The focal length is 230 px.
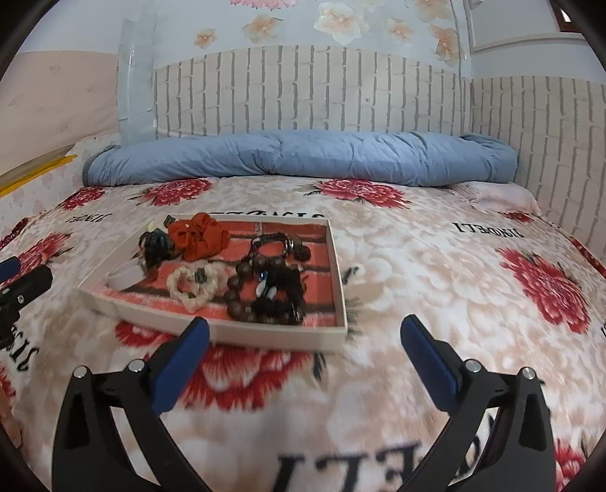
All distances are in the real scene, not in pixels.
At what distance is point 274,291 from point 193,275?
110 millimetres

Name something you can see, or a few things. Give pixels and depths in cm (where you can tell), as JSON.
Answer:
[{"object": "white band", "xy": [123, 276]}, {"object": "orange-red scrunchie", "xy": [201, 235], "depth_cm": 33.2}, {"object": "brown bead bracelet", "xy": [242, 291]}, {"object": "shallow white tray", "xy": [341, 273]}, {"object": "rolled blue duvet", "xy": [303, 155], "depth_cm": 73.8}, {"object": "floral blanket", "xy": [455, 265], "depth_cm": 32.3}]

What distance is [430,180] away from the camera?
726 mm

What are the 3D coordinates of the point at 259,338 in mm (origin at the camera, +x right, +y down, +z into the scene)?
(-39, 80, 196)

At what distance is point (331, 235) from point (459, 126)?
4.200ft

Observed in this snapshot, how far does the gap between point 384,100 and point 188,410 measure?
133.0 centimetres

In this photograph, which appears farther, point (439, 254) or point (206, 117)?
point (206, 117)

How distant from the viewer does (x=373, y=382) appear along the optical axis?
0.574 feet

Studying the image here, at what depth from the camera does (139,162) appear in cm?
73.0

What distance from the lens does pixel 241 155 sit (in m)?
0.739

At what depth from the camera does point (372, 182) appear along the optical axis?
75.5cm

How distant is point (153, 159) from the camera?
0.733 metres

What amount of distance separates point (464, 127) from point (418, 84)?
0.379 meters

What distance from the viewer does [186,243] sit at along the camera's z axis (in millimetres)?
295

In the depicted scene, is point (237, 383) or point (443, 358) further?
point (237, 383)

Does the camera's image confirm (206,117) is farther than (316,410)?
Yes

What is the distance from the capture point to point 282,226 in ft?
1.313

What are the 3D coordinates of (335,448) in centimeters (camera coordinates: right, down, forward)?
(2.4, 14.7, 12.4)
